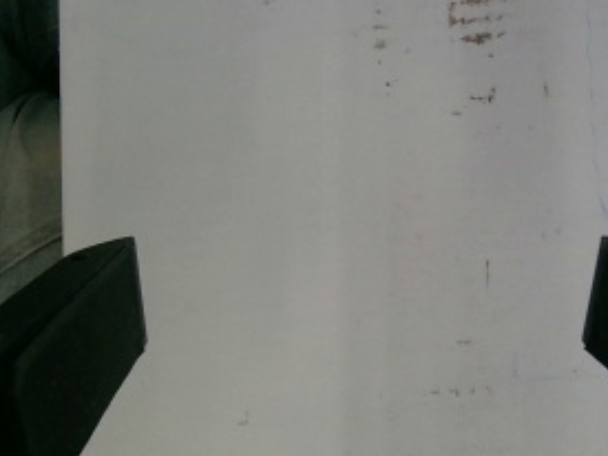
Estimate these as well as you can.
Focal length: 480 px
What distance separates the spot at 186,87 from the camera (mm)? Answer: 274
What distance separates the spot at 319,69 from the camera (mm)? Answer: 270
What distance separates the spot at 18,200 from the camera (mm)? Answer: 376
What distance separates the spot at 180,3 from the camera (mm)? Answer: 275
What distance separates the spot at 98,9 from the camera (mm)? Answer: 278
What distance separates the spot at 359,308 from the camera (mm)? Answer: 264
